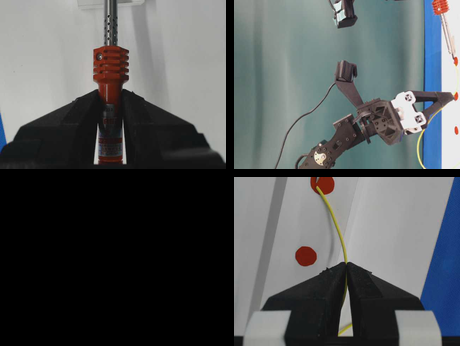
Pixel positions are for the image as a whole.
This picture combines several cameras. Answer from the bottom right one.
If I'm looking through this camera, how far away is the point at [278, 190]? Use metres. 0.177 metres.
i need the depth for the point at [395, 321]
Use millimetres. 67 millimetres.
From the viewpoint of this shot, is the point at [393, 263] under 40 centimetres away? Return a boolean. True
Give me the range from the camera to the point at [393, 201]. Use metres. 0.197 metres.
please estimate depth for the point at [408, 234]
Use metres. 0.201 metres.
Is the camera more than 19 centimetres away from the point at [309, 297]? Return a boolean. False
